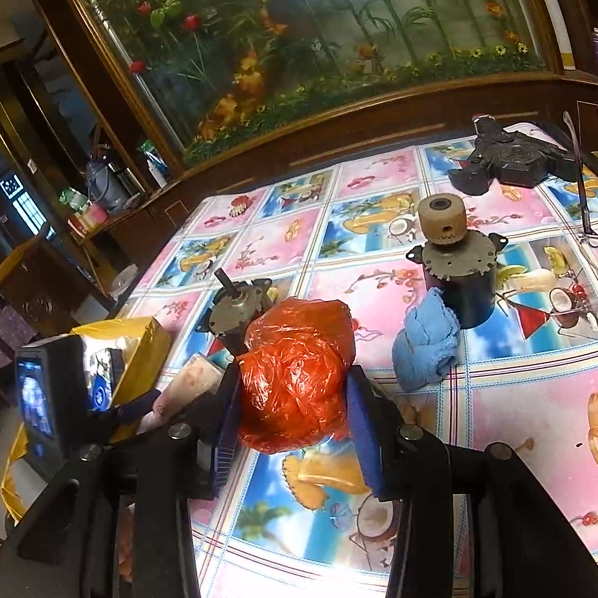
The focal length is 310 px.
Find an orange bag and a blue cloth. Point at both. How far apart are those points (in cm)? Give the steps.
Orange bag: pixel (297, 360), depth ~ 11.1 cm
Blue cloth: pixel (423, 351), depth ~ 17.7 cm
Gap across the image ~ 8.0 cm
Depth gap = 17.7 - 11.1 = 6.6 cm
Straight-line distance = sqrt(gap across the image**2 + depth gap**2) = sqrt(8.0**2 + 6.6**2) = 10.4 cm
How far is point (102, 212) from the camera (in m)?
1.662
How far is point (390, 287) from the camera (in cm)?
27.8
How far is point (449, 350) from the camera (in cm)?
17.1
